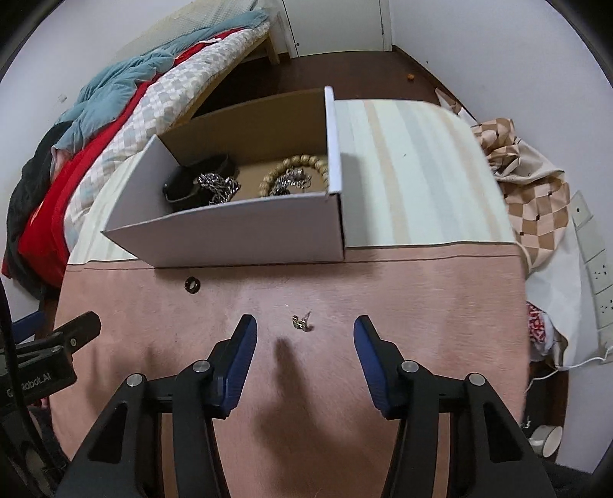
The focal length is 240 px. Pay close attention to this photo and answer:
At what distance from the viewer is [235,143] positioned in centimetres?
20.1

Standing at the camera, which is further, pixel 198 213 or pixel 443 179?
pixel 443 179

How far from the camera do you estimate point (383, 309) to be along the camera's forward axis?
14.2 cm

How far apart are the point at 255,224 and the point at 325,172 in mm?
99

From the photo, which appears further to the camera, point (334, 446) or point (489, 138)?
point (489, 138)

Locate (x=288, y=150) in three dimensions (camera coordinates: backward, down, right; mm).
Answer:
(-209, -105, -16)

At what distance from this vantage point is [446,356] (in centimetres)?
12.0

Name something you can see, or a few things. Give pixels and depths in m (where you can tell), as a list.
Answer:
- white cardboard box (238, 234): 0.134 m
- wooden bead bracelet (295, 169)
- small dark ring (192, 284)
- silver chain (218, 188)
- small silver earring (301, 322): 0.148 m
- black bracelet (192, 184)

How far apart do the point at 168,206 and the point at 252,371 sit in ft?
0.587

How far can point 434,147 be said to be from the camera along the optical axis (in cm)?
18.9

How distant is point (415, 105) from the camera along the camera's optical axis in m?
0.222

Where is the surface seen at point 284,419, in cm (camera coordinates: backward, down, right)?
(-12.3, 9.9, -1.3)

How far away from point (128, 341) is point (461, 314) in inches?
10.82

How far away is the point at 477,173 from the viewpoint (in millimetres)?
168

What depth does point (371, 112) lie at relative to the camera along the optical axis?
23.0 centimetres

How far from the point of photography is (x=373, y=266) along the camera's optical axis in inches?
6.13

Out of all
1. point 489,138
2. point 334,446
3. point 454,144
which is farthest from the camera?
point 489,138

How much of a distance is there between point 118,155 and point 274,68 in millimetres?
1787
